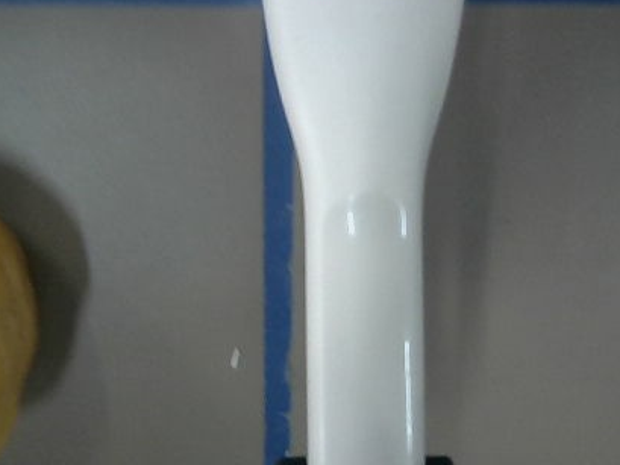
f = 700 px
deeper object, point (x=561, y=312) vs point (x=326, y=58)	Point (x=561, y=312).
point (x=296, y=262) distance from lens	238 millimeters.
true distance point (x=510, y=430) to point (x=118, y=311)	153 millimeters.
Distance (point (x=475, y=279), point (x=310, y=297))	131 millimeters.
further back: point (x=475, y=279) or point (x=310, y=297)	Point (x=475, y=279).
